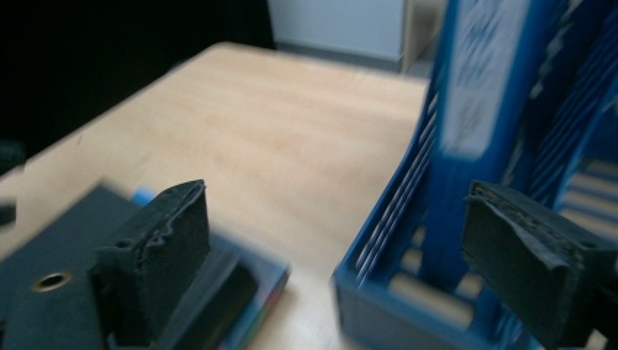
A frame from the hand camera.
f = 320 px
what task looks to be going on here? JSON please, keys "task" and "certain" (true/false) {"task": "open gripper working over a tabletop, possibly moving items to or from a blue slotted holder", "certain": false}
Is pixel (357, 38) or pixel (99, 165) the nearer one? pixel (99, 165)
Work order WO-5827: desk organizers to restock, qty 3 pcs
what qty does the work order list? 3 pcs
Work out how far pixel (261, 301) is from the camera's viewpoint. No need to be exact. approx. 0.21 metres
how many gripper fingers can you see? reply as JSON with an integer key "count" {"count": 2}
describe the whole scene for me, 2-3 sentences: A light wood tabletop holds a blue plastic holder with slotted sides and a pale label on the right, and some dark flat items at the lower left. Dark gripper fingers reach in from the bottom corners. The image is blurry, with a black area at the upper left and a pale surface in the background.
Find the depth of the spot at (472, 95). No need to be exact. approx. 0.13 metres
